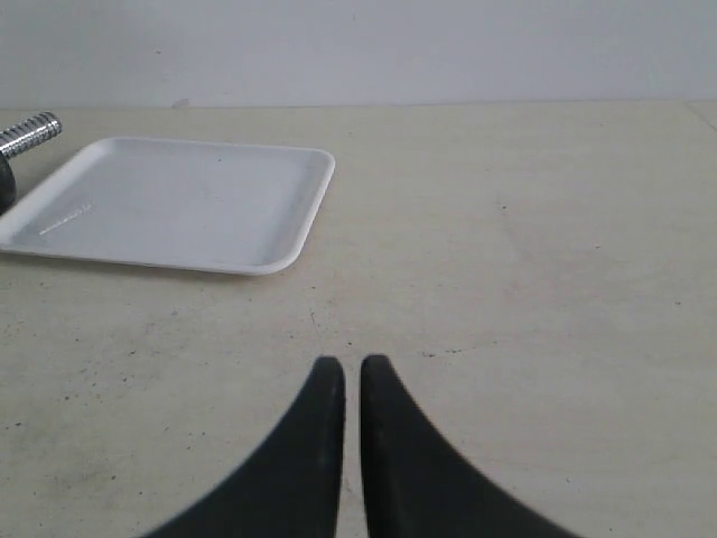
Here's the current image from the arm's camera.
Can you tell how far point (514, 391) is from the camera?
323 mm
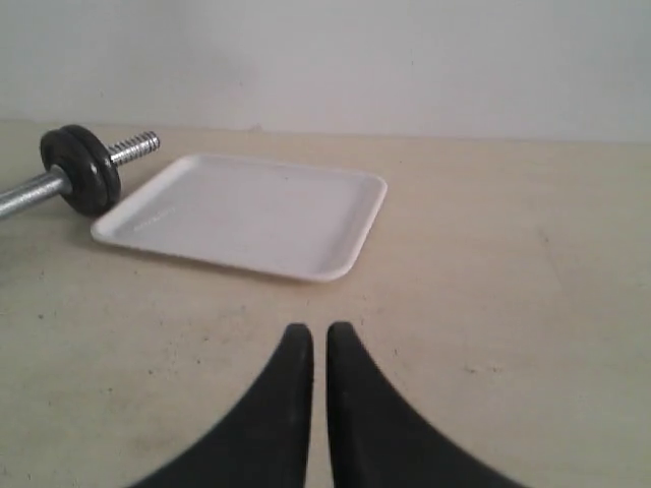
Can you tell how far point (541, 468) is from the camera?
282 mm
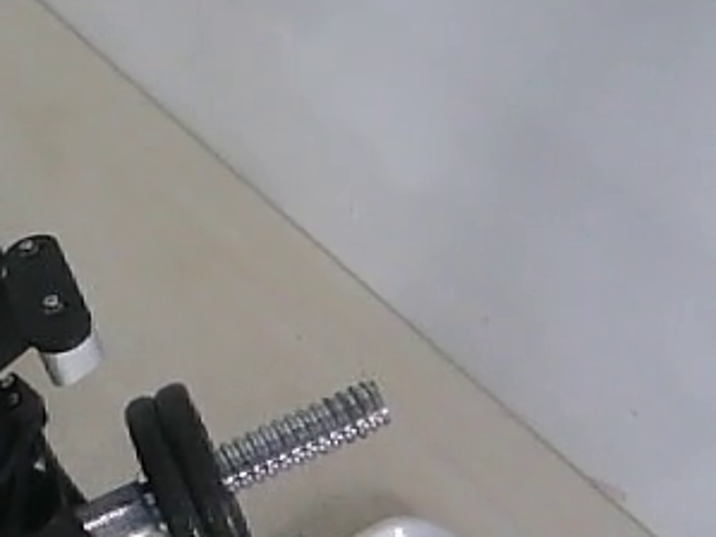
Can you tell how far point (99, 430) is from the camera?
657 mm
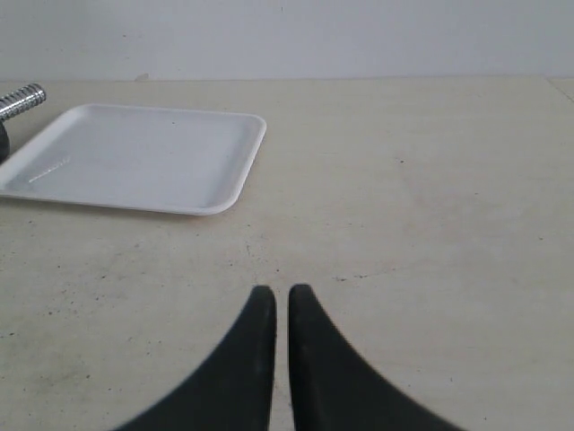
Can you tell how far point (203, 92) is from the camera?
636 mm
